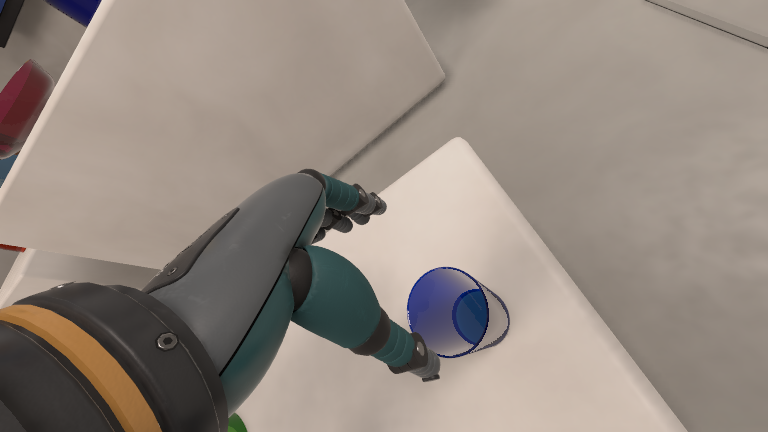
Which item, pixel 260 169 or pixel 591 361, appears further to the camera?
pixel 260 169

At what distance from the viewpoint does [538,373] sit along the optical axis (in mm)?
247

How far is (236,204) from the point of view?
1166 mm

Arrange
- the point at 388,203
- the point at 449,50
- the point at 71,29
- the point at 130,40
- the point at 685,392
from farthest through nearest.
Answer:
the point at 71,29, the point at 449,50, the point at 130,40, the point at 685,392, the point at 388,203

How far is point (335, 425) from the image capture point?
341 mm

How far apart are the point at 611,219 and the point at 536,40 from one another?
2.003ft

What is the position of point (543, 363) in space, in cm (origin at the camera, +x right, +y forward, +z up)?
(14.3, 24.7, -13.2)

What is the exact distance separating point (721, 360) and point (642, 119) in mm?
490

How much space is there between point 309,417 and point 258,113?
85.6 cm

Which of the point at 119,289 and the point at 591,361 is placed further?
the point at 591,361

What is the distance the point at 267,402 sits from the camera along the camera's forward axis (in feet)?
1.369

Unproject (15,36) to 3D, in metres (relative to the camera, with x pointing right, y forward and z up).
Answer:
(-4.330, 3.250, 2.109)

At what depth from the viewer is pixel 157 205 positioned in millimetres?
1051

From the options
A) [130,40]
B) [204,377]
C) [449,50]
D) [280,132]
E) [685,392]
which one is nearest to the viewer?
[204,377]

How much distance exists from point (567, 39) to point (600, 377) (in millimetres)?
933

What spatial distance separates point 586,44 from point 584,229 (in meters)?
0.534

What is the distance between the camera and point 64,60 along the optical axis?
11.615 ft

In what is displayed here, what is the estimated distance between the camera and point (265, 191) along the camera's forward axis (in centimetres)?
11.4

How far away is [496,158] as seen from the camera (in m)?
0.800

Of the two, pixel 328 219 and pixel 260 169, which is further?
pixel 260 169

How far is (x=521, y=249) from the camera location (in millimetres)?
289

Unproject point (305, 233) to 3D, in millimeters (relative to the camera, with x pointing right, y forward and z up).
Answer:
(-30, 106, -7)

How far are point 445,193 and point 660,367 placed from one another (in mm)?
517
